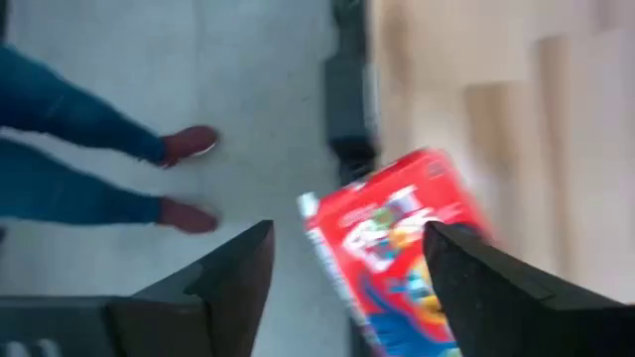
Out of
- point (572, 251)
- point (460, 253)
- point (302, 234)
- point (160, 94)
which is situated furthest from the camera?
point (160, 94)

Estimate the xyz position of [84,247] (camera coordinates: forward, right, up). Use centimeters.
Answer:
(113.5, -84.7, -23.5)

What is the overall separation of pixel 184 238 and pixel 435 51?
3.456 ft

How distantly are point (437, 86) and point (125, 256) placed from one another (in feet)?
3.995

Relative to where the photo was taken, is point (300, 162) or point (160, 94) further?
point (160, 94)

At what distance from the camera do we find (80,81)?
120.8 centimetres

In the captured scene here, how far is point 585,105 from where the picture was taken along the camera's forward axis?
0.178m

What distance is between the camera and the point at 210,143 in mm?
1063

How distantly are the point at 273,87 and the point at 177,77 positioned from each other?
1.189 feet

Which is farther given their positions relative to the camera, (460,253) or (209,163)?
(209,163)

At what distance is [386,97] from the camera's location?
0.197 meters

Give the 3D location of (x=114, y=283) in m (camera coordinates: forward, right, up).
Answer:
(1.097, -0.716, -0.350)

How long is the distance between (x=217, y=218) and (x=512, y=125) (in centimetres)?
99.2

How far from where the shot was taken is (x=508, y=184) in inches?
7.16

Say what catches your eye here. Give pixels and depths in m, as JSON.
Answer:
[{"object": "red cereal box", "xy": [396, 238], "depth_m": 0.137}]

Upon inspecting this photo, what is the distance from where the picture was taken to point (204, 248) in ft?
3.443

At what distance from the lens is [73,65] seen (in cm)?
121.9

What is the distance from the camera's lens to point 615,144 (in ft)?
0.570
